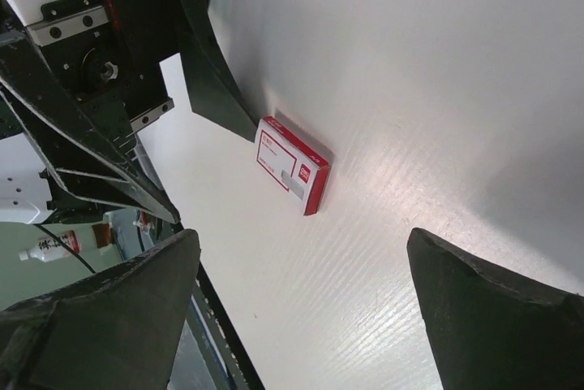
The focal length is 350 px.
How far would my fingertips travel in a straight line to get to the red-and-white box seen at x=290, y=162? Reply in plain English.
The red-and-white box seen at x=290, y=162 is located 0.091 m from the end effector's fingertips.
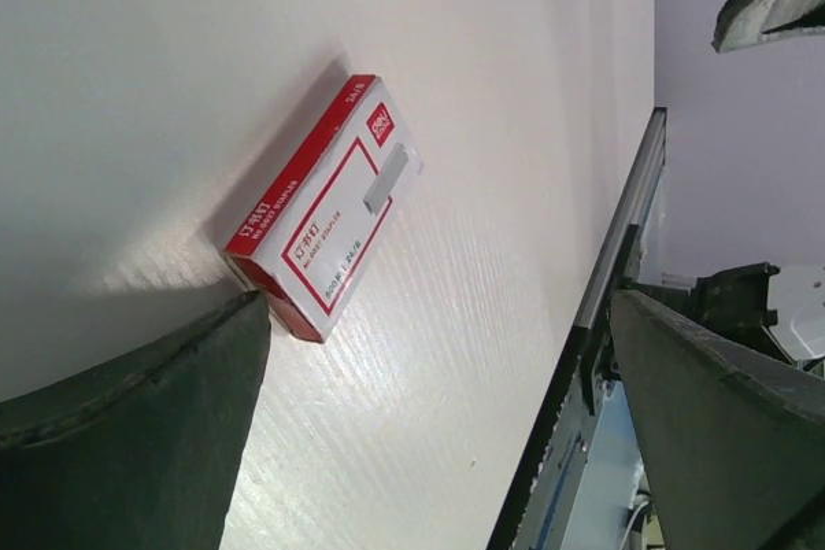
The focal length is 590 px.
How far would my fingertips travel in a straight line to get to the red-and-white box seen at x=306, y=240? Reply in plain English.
The red-and-white box seen at x=306, y=240 is located 0.037 m from the end effector's fingertips.
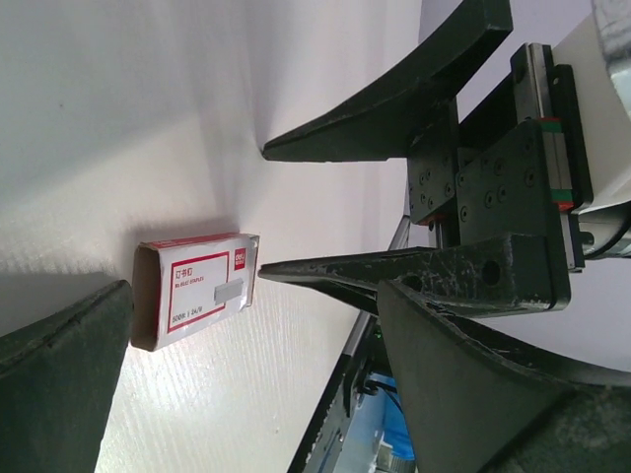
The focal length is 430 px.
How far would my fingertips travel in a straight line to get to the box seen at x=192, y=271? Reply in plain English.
The box seen at x=192, y=271 is located 0.032 m from the end effector's fingertips.
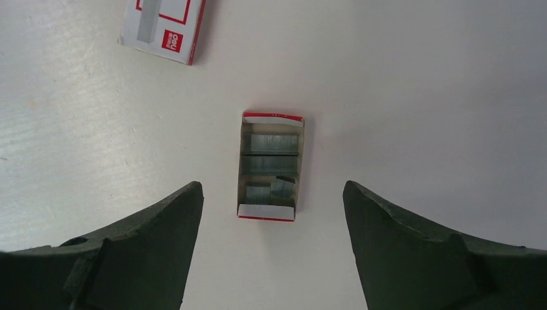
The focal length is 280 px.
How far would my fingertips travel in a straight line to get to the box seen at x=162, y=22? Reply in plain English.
The box seen at x=162, y=22 is located 0.108 m from the end effector's fingertips.
